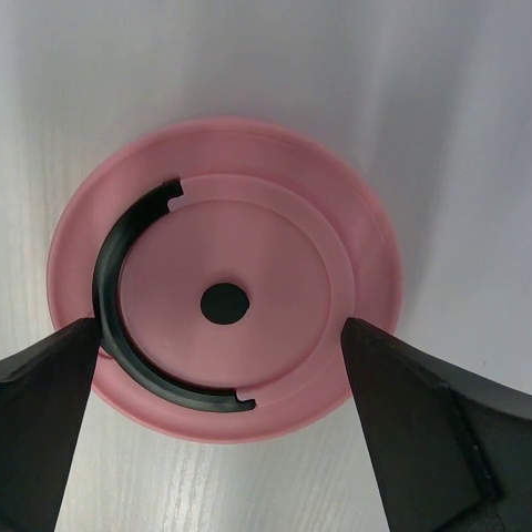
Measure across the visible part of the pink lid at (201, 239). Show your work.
Real size ≈ 12.1 cm
Endpoints: (139, 139), (313, 420)
Size in the image = √((313 - 139)² + (420 - 139)²) = 331 px
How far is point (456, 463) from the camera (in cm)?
7.7
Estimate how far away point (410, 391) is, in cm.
9.6
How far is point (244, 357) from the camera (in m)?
0.158
